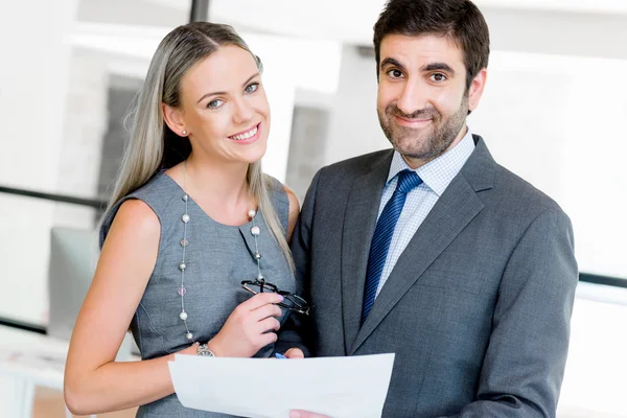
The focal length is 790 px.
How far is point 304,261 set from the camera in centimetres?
199

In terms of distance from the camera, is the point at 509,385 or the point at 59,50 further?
the point at 59,50

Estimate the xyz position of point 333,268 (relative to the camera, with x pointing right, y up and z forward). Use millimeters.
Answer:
(47, -135, 1807)

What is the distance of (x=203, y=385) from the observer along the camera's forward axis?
148 cm

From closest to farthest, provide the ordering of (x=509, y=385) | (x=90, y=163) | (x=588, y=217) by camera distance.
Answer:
(x=509, y=385) → (x=588, y=217) → (x=90, y=163)

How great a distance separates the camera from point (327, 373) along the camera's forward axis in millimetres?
1401

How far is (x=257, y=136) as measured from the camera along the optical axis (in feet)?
5.99

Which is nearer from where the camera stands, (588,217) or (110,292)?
(110,292)

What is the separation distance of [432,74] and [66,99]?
140 inches

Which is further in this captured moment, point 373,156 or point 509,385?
point 373,156

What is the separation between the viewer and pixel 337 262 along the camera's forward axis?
5.93 ft

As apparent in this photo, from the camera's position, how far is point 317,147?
13.8 feet

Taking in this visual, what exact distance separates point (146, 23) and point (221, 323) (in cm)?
318

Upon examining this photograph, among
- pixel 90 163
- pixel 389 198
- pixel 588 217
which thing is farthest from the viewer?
pixel 90 163

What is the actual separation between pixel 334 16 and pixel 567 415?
226cm

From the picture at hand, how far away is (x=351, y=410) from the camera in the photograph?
1482mm

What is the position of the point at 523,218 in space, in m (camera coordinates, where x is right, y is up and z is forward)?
(0.42, -0.02, 1.60)

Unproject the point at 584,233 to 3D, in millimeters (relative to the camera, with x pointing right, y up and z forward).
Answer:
(1250, -113, 3635)

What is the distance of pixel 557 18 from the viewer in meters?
3.65

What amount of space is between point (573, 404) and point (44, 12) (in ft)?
12.5

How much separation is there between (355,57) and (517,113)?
2.95 ft

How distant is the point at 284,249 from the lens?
195 cm

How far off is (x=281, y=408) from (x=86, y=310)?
49 centimetres
